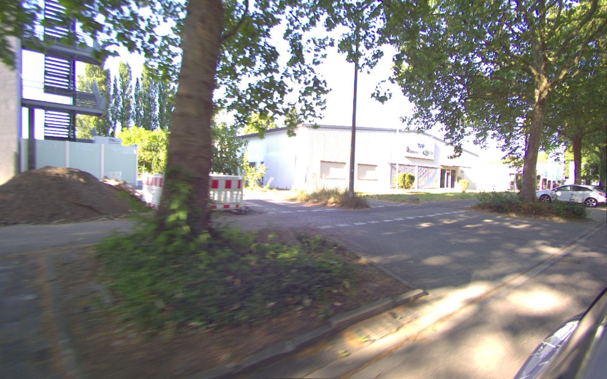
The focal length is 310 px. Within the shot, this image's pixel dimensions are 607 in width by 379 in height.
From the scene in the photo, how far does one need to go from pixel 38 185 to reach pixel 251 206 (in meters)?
6.26

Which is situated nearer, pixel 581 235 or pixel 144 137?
pixel 581 235

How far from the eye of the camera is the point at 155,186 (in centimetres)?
1099

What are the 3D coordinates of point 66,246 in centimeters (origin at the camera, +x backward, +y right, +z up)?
(-499, -369, -92)

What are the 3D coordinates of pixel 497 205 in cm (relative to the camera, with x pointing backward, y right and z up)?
(-1428, 901, -84)

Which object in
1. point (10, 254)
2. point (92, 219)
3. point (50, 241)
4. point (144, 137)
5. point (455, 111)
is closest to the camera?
point (10, 254)

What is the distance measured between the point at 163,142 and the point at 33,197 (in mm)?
22190

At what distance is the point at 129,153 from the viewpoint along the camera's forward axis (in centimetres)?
3691

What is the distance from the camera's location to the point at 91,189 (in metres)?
8.35

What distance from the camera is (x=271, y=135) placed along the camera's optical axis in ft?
87.0

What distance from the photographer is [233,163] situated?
21.7 meters

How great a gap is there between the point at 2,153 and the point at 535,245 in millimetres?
18633

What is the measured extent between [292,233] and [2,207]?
6364mm

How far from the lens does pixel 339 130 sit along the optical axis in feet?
83.5

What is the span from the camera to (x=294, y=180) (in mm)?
16959

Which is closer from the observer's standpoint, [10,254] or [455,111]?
[10,254]

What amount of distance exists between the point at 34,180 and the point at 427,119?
64.0 feet

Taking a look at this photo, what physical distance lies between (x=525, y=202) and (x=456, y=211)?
11.1 ft

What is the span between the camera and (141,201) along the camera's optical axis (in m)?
3.44

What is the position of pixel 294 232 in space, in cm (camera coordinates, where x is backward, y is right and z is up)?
(-728, -12, -105)

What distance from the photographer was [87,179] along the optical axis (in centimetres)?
854

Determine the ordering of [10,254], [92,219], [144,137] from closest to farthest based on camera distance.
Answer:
[10,254]
[92,219]
[144,137]

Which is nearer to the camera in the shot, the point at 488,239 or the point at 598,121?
the point at 488,239
